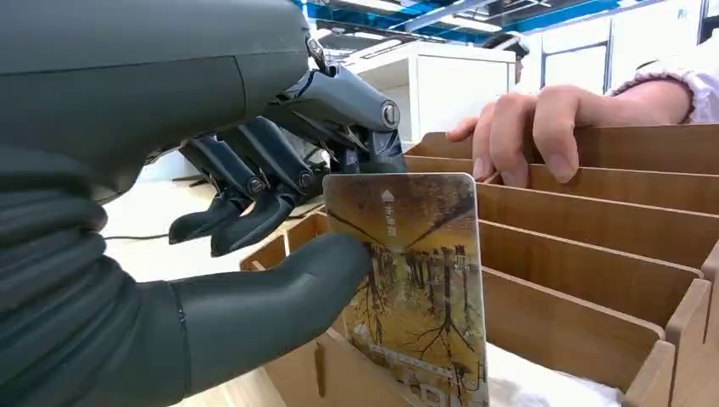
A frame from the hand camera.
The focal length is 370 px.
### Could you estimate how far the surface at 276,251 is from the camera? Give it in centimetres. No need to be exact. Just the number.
26

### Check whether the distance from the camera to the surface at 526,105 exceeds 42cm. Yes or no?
no

